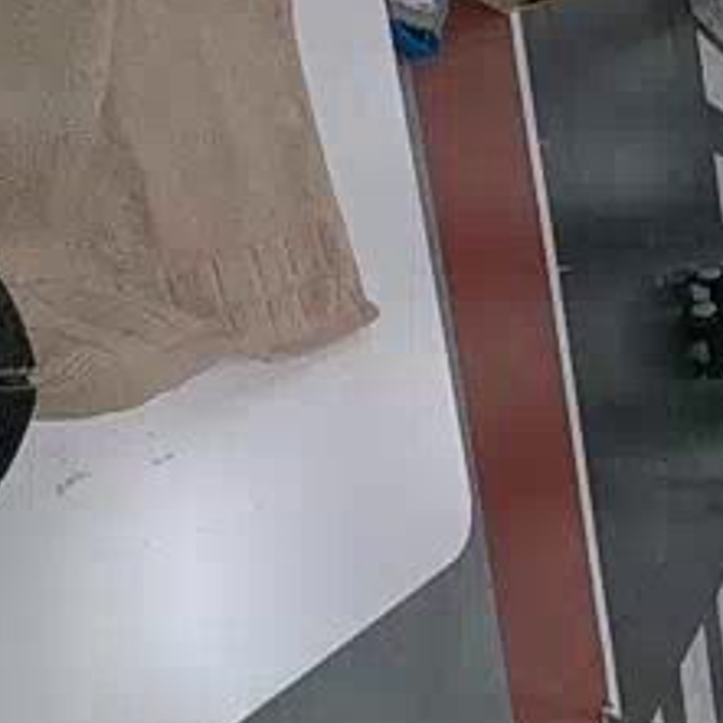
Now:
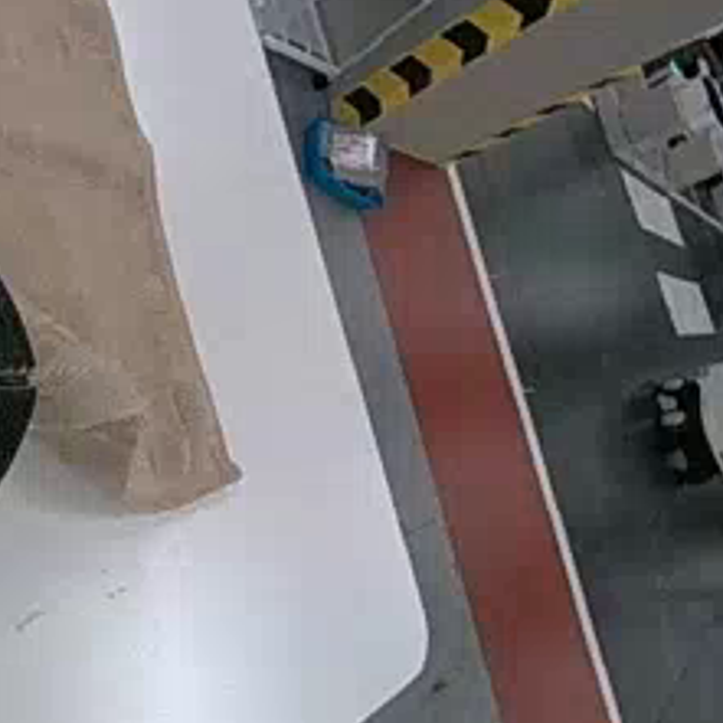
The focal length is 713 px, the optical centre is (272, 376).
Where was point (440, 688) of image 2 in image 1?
hidden
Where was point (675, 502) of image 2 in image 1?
[689, 393]
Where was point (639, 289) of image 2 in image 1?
[693, 170]
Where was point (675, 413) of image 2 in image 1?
[706, 304]
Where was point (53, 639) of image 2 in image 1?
[96, 506]
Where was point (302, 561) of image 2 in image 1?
[355, 436]
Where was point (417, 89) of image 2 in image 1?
out of view
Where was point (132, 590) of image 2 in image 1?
[180, 458]
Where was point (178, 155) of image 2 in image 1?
out of view
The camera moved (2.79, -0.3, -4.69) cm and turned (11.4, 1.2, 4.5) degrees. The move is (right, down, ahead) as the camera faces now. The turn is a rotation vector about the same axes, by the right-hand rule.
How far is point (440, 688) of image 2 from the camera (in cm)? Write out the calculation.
Same point in image 1: hidden, so can't triangulate
Depth: about 195.8 cm
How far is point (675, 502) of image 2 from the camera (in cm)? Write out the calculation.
Same point in image 1: (689, 393)
Lens distortion: small
Without the rotation = (689, 393) rotated by (-11.4, -1.2, -4.5) degrees = (683, 503)
Parallax in x = 683 - 675 = 8 px, too small to triangulate
Depth: about 430.4 cm
